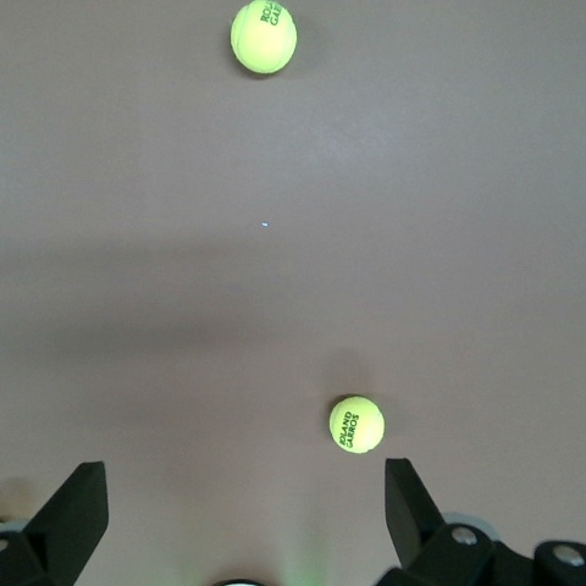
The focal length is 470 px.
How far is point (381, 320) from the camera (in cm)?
60.2
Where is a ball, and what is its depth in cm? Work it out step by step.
Pixel: (263, 27)
Edge pixels: (231, 37), (296, 37)
Apparent size = 296 - 231 = 65 px
Actual size: about 6.6 cm
Depth = focal length * actual size / apparent size = 470 * 6.6 / 65 = 47.7 cm
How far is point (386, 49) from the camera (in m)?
0.527
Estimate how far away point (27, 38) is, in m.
0.512
